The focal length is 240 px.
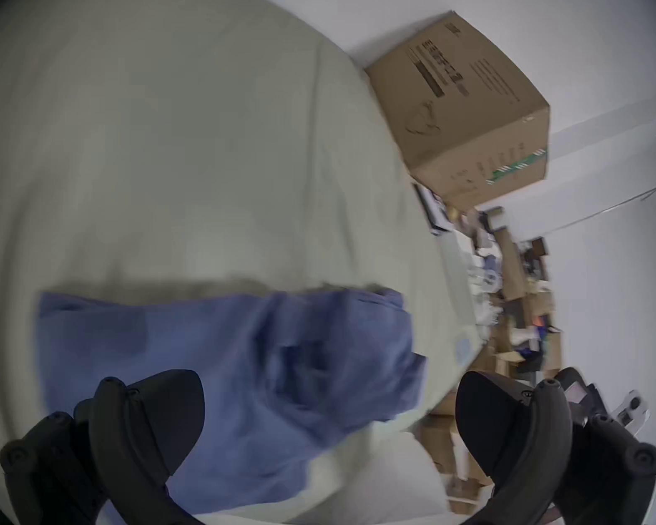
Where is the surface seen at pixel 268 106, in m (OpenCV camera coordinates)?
(-0.083, -0.214, 0.274)

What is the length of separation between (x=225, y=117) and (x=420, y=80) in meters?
0.755

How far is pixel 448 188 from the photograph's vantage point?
0.779 meters

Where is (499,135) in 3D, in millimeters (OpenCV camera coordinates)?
(478, -355, 483)

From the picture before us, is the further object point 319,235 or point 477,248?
point 477,248

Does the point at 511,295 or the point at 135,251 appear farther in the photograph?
the point at 511,295

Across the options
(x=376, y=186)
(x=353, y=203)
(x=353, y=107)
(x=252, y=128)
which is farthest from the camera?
(x=353, y=107)

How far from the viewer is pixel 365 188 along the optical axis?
0.395 m

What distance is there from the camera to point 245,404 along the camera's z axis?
15.8 cm

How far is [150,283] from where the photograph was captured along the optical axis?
139 millimetres

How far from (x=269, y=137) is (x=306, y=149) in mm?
62

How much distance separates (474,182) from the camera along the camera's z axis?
2.415 ft

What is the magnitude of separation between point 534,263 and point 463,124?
2.486m

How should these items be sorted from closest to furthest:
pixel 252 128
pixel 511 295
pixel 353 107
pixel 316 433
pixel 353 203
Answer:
pixel 316 433
pixel 252 128
pixel 353 203
pixel 353 107
pixel 511 295

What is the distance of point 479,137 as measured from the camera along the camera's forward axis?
50.6 cm

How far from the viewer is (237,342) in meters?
0.162

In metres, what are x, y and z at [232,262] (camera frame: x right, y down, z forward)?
(-0.081, 0.000, 0.192)

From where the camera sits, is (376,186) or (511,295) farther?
(511,295)

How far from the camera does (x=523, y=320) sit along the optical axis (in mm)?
1495

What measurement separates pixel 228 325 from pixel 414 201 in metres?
0.555

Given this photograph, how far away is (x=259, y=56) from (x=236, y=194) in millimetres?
294

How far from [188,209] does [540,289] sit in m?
2.740

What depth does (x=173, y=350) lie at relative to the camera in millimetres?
132
